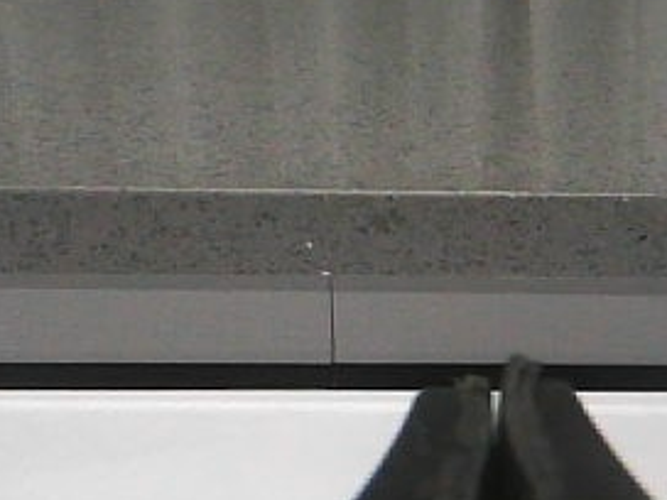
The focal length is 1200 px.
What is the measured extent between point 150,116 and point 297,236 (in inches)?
5.64

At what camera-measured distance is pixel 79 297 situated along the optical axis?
55.6 centimetres

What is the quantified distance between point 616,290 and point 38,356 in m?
0.263

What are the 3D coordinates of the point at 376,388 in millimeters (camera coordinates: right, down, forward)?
(20, 64, 559)

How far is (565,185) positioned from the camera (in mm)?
509

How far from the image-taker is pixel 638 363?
539 mm

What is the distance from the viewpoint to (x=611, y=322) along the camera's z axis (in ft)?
1.739

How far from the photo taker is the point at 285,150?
56.5 centimetres

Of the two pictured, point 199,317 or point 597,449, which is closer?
point 597,449

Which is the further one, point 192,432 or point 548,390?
point 192,432

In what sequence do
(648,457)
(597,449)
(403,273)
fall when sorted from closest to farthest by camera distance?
(597,449) < (648,457) < (403,273)

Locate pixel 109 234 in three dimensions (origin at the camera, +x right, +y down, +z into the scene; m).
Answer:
(-0.094, -0.007, 0.530)

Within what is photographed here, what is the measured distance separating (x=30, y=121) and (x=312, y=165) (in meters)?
0.163

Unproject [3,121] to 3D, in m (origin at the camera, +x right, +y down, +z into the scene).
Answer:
(-0.162, -0.065, 0.626)

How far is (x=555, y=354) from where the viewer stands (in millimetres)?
540

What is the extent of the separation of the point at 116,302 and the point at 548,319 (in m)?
0.192

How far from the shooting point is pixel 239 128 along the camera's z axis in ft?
1.973

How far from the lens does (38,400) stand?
0.557m

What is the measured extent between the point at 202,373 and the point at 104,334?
47mm

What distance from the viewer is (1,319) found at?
0.566 metres

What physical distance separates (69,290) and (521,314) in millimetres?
200

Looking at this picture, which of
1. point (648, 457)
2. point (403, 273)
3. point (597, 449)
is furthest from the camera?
point (403, 273)

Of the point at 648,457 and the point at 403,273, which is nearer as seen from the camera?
the point at 648,457
